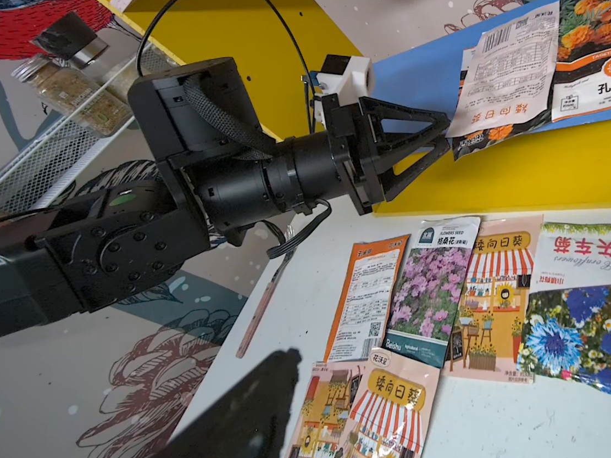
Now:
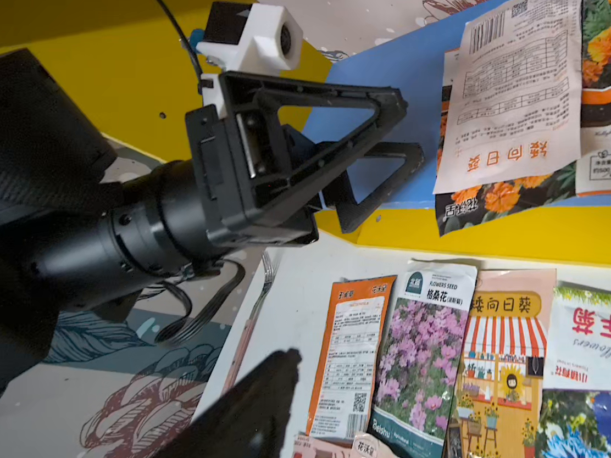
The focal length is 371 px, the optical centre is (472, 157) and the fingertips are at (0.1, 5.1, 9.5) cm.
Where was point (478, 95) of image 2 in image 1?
[485, 78]
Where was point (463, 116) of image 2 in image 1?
[473, 90]
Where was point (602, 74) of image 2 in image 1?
[570, 54]
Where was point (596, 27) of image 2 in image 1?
[567, 28]
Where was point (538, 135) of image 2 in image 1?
[522, 100]
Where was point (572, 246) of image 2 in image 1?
[554, 193]
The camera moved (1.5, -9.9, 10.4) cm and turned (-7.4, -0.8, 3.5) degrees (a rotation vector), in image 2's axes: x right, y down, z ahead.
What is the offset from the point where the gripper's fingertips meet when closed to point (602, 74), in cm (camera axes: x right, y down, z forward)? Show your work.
In image 1: (570, 54)
Lens distortion: small
With the camera's turn undone = (570, 54) rotated by (7.4, 0.8, -3.5) degrees = (572, -7)
Shift in y = -7 - 74 = -81 px
Pixels from centre = -7 - 157 = -164 px
Depth = (focal length * move down - pixels from centre * move ahead) / shift = (371 * (-9.9) - (-164) * 10.4) / (-81) = (-3672.9 - (-1705.6)) / (-81) = -1967.3 / (-81) = 24.3 cm
Right of the camera ~ 8.5 cm
Down from the camera ~ -5.0 cm
From the fingertips = (right, down, depth) - fingertips = (8.5, -5.0, 24.3) - (0.1, 5.1, 9.5) = (8.4, -10.1, 14.8) cm
Is that point where the fingertips would close? no
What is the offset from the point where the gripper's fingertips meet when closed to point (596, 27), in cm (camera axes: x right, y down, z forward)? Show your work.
In image 1: (567, 28)
Lens distortion: small
With the camera's turn undone = (567, 28) rotated by (7.4, 0.8, -3.5) degrees = (568, -35)
Shift in y = -35 - 27 = -62 px
Pixels from centre = -35 - 157 = -192 px
Depth = (focal length * move down - pixels from centre * move ahead) / shift = (371 * (-9.9) - (-192) * 10.4) / (-62) = (-3672.9 - (-1996.8)) / (-62) = -1676.1 / (-62) = 27.0 cm
Right of the camera ~ 9.0 cm
Down from the camera ~ -8.8 cm
From the fingertips = (right, down, depth) - fingertips = (9.0, -8.8, 27.0) - (0.1, 5.1, 9.5) = (8.9, -13.9, 17.5) cm
Is that point where the fingertips would close? no
